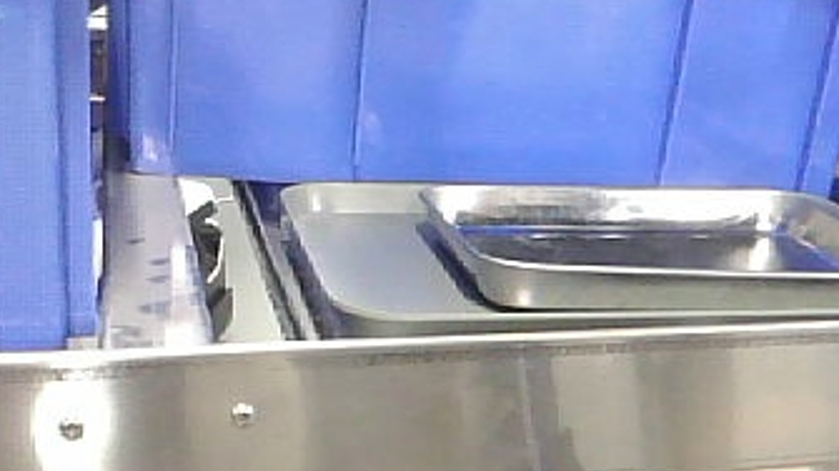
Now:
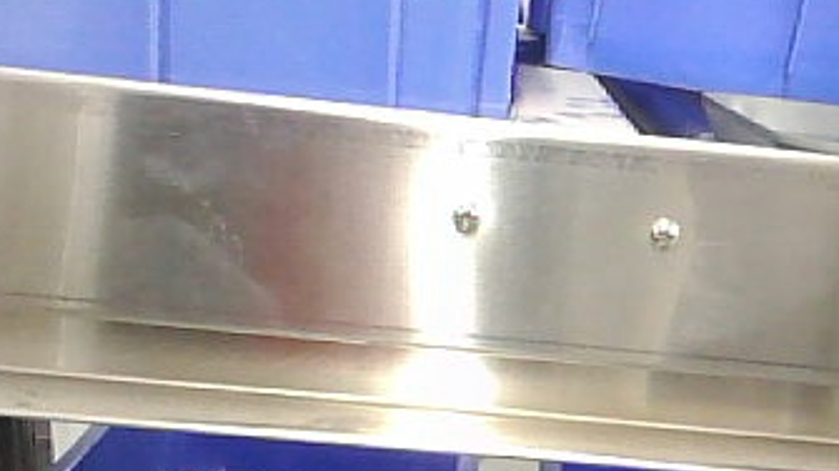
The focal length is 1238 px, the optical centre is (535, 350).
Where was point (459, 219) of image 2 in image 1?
[65, 429]
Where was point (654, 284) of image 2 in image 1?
[245, 452]
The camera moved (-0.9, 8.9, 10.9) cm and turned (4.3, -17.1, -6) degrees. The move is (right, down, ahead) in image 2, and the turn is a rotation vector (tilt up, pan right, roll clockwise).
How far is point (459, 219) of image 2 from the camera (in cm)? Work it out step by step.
Same point in image 1: (65, 429)
Lens distortion: small
Corrected for the turn = (65, 429) rotated by (-4.3, 17.1, 6) degrees = (443, 487)
Shift in y = 487 - 219 = 268 px
Pixels from centre = 487 - 350 = 137 px
Depth = (focal length × move down - pixels from centre × move ahead) / shift = (1238 × 8.9 - 137 × 10.9) / 268 = (11018.2 - 1493.3) / 268 = 9524.9 / 268 = 35.5 cm
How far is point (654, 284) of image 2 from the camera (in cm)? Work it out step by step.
Same point in image 1: (245, 452)
Lens distortion: small
Corrected for the turn = (245, 452) rotated by (-4.3, 17.1, 6) degrees = (605, 532)
Shift in y = 532 - 284 = 248 px
Pixels from centre = 532 - 350 = 182 px
Depth = (focal length × move down - pixels from centre × move ahead) / shift = (1238 × 8.9 - 182 × 10.9) / 248 = (11018.2 - 1983.8) / 248 = 9034.4 / 248 = 36.4 cm
